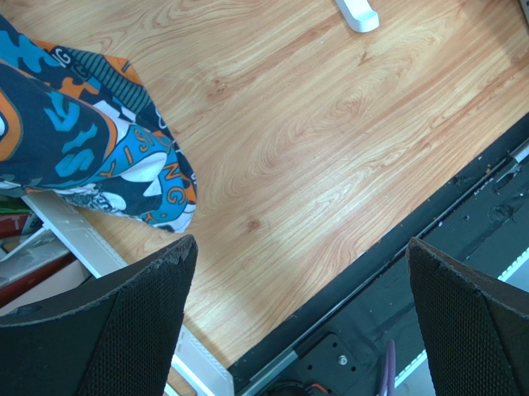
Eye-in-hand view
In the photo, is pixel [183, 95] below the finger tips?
No
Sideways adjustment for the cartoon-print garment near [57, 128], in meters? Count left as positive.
0.143
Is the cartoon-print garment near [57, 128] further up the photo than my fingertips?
Yes
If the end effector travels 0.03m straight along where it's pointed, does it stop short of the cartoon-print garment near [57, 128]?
Yes
